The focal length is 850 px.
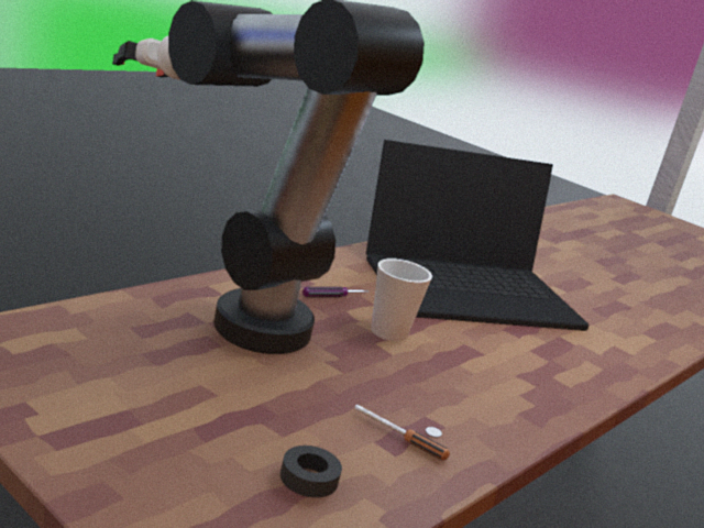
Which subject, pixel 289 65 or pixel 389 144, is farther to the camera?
pixel 389 144

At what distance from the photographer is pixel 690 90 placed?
2244mm

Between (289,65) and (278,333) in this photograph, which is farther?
(278,333)

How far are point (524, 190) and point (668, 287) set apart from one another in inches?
15.24

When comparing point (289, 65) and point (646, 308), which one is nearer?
point (289, 65)

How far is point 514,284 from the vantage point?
146.5 centimetres

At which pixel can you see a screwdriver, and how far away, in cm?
(328, 292), 126.9 cm

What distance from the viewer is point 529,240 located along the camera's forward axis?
1.539m

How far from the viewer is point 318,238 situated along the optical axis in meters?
1.069

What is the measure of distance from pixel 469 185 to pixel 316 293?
1.258 feet

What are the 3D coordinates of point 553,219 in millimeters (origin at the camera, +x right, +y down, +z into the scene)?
(459, -101, 1954)

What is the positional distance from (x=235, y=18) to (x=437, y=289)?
0.555m

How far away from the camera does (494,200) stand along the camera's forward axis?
4.927ft

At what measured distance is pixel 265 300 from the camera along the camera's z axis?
1.071m

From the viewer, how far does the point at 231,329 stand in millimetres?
1069

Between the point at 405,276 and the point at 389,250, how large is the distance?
0.252m

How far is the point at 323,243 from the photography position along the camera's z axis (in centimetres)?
107.4

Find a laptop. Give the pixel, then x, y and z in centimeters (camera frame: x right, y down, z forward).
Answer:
(468,233), at (20.3, -5.3, 150.0)

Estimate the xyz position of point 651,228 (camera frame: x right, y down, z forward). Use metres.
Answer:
(0.718, -0.086, 2.067)
